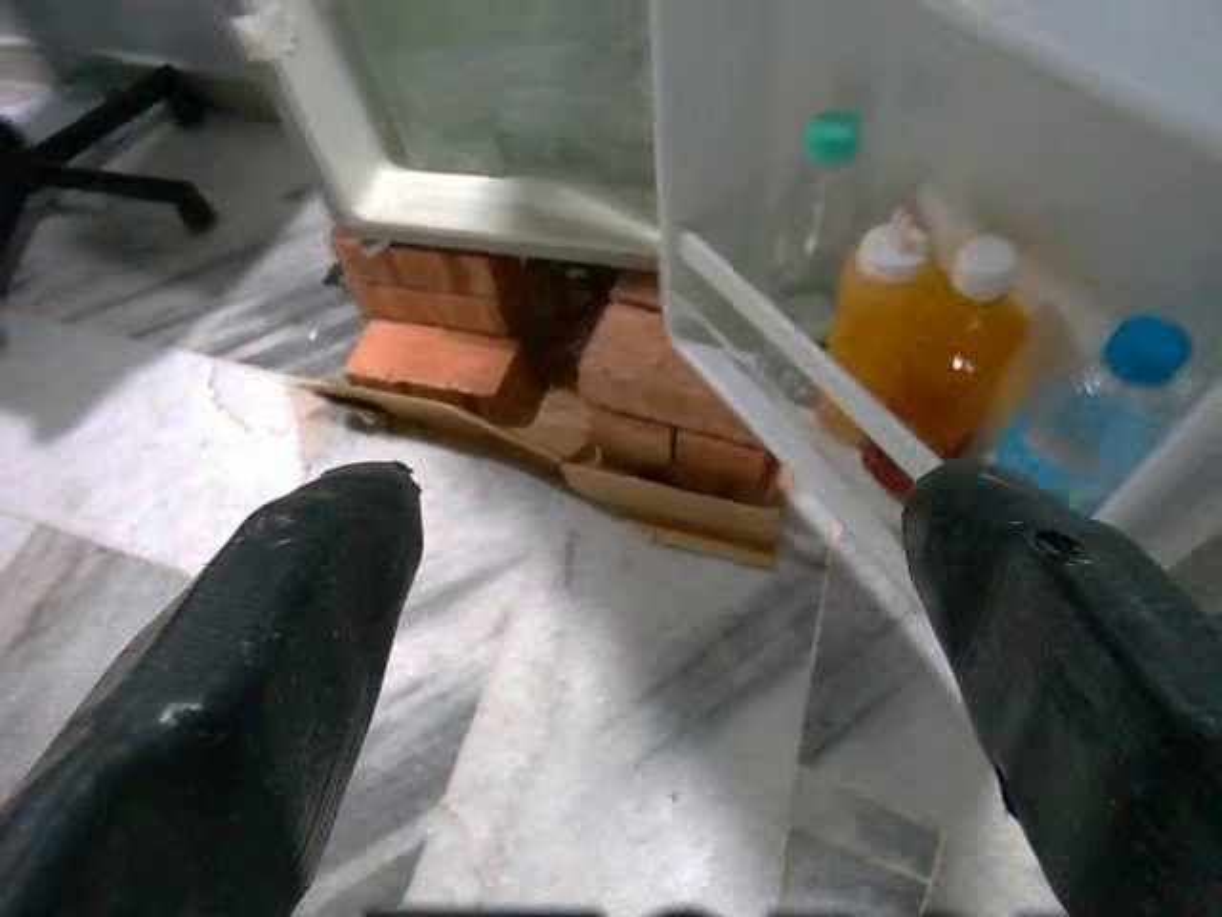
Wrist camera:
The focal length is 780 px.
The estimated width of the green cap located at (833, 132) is 2.9 centimetres.
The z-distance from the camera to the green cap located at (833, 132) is 43.2 centimetres.
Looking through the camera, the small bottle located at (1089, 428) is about 39.4 centimetres away.
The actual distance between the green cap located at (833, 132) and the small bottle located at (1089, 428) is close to 20.9 centimetres.
